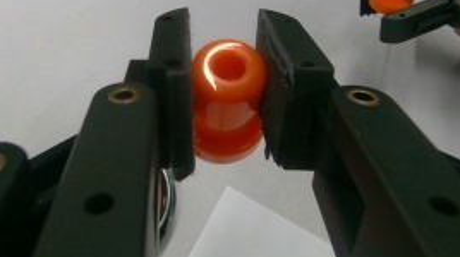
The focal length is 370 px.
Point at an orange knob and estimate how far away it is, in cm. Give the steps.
Pixel: (229, 65)
Edges: (229, 40), (229, 161)
Size in pixels = 161 - 40 = 121 px
Real size ≈ 3.3 cm
Depth = focal length × real size / size in pixels = 370 × 3.3 / 121 = 10.1 cm
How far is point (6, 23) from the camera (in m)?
0.27
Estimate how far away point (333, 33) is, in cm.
33.7
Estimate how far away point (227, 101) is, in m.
0.09
